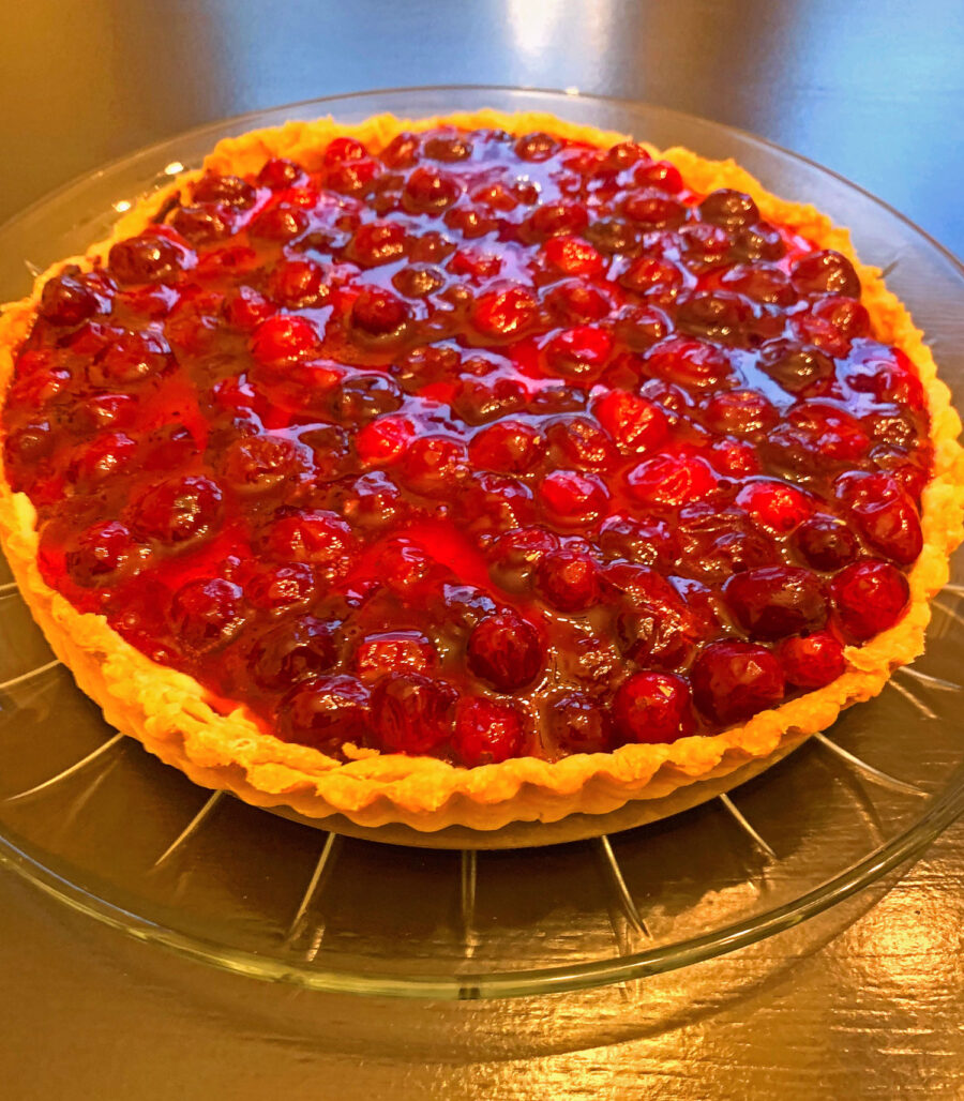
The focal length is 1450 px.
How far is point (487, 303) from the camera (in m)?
0.382
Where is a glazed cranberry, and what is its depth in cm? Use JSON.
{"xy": [777, 601], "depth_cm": 31.2}
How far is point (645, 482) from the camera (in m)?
0.341
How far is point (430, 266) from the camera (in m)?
0.398
